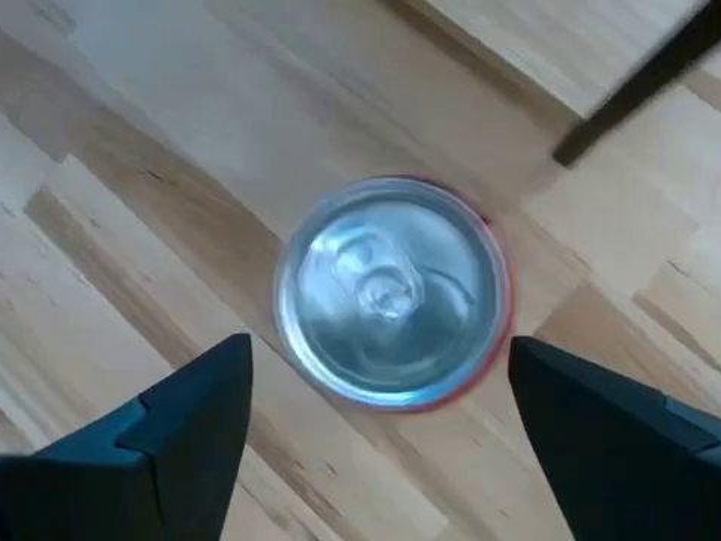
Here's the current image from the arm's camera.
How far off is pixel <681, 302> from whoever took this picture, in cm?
Pixel <681, 302> sits about 22.3 centimeters away.
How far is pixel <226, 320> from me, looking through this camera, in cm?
Around 25.1 centimeters.
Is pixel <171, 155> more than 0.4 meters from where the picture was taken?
No
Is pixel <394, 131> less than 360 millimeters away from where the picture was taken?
Yes
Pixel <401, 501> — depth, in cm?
The camera is 23.4 centimeters from pixel <401, 501>.
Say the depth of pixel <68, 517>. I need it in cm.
It's about 4.3 centimeters away.
